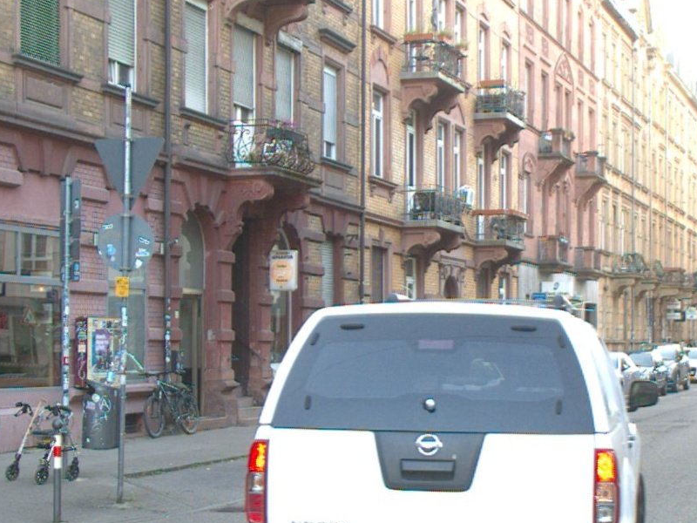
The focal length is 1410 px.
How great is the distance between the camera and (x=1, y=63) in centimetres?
2008

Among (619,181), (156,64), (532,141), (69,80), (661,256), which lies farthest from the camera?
(661,256)

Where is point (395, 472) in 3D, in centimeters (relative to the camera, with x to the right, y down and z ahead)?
(21, 88, 614)

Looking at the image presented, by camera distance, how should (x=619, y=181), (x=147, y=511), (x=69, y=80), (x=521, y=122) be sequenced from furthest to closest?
(x=619, y=181)
(x=521, y=122)
(x=69, y=80)
(x=147, y=511)

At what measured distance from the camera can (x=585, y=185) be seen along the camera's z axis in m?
54.7

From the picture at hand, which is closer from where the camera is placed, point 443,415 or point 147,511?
point 443,415

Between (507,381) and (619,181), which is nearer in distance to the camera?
(507,381)

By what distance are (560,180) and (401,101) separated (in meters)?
18.2

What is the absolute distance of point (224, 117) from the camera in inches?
1034

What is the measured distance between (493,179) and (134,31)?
21458 mm

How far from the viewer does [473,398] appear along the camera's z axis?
7.66 m

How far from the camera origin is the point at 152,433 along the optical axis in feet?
76.6

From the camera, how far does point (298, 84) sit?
97.2 feet

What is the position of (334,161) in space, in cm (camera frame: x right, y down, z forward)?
(-28, -210, 3146)

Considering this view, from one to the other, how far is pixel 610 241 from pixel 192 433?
134 ft

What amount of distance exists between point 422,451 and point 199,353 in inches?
792

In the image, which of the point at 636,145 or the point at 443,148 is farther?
the point at 636,145

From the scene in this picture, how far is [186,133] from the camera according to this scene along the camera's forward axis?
24779 mm

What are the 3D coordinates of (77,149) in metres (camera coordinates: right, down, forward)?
(-4.10, -1.60, 21.72)

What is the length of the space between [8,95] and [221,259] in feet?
22.2

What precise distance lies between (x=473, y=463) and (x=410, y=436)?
0.30m

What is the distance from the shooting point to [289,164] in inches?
1071

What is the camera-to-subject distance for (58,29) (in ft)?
71.3
